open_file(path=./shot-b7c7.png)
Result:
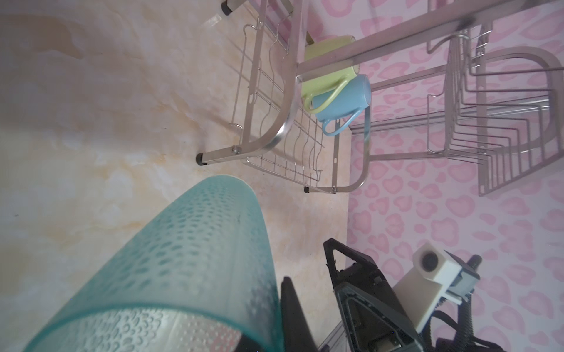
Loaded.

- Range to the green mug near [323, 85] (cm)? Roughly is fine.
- 35 cm
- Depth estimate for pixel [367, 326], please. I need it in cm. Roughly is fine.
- 20 cm
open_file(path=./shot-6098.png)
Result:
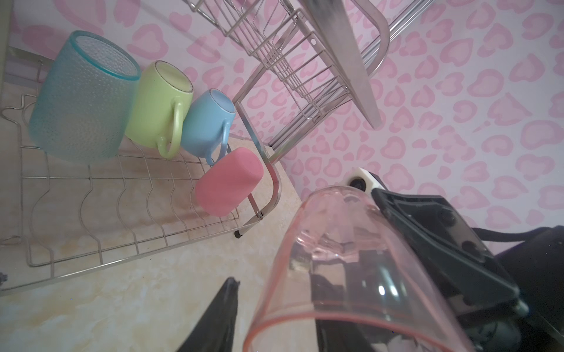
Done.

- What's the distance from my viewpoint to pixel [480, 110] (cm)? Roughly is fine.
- 54 cm
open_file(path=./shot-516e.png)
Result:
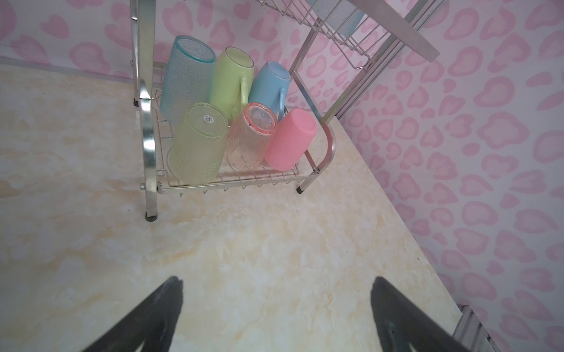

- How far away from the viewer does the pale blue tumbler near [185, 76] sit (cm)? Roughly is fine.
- 29 cm
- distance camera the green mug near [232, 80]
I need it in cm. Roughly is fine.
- 35 cm
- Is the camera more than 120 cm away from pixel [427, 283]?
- no
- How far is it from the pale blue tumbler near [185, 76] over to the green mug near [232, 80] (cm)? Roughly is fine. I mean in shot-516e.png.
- 9 cm
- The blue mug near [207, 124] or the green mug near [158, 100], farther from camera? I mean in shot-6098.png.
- the blue mug
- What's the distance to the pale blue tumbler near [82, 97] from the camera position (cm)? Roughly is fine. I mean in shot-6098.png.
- 19 cm
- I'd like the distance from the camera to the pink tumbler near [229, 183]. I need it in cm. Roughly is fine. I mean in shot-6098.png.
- 30 cm
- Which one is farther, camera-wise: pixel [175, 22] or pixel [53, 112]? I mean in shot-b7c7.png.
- pixel [175, 22]
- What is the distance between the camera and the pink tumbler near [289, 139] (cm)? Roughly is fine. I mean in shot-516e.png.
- 35 cm
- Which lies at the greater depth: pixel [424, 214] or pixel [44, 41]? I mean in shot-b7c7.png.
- pixel [424, 214]
